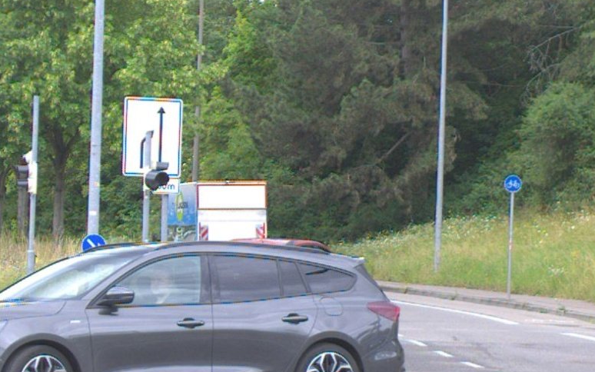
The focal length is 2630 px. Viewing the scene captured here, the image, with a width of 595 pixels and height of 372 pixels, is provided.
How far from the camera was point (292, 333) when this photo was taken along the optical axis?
839 inches

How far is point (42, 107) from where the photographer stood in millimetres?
62053

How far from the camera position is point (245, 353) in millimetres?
20981

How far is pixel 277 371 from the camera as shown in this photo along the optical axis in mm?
21145

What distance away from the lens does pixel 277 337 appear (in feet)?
69.6

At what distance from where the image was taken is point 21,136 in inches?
2459

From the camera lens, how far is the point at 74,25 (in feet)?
210

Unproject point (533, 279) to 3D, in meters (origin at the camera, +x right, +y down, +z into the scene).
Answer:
(6.46, 2.54, 72.50)

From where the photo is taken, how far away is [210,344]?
2075cm

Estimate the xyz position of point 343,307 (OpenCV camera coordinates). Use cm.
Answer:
(38, 99, 2165)

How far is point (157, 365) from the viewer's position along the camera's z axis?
20.5 m

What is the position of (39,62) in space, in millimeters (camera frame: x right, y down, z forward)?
(-6139, -2916, 62671)
